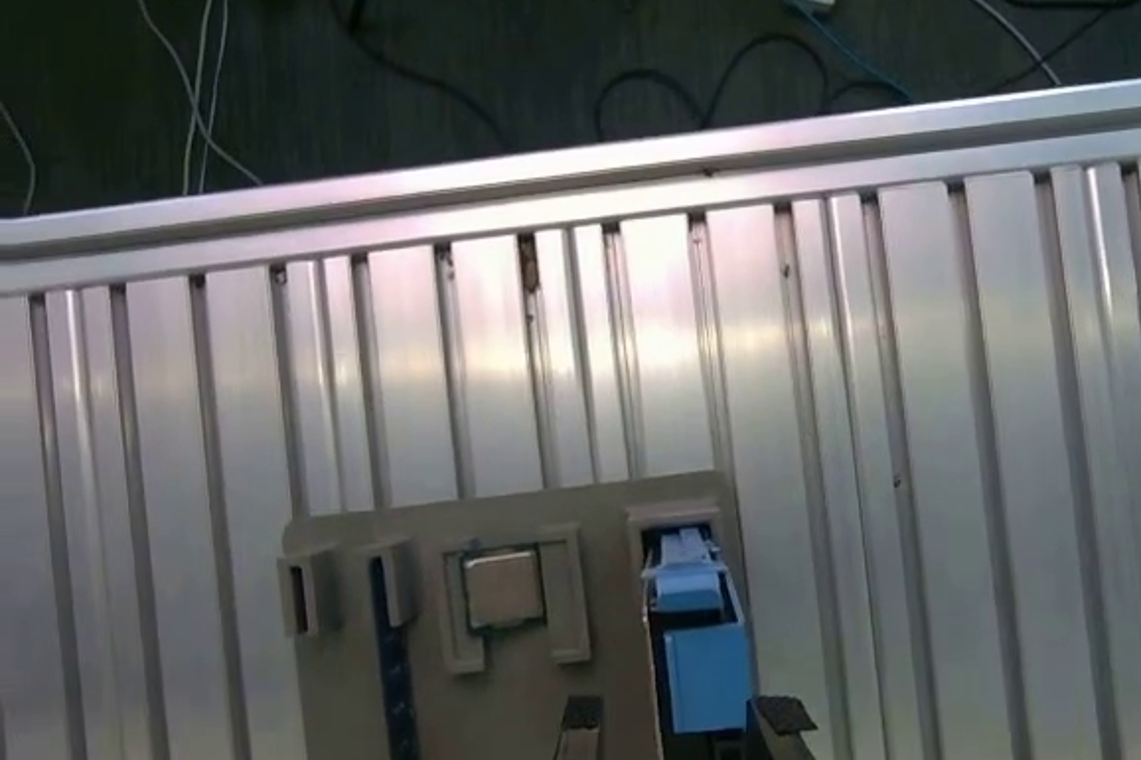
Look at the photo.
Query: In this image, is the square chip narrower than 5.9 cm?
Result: yep
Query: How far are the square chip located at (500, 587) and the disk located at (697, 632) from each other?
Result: roughly 16.4 cm
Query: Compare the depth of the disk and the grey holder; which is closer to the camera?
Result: I'd say the disk.
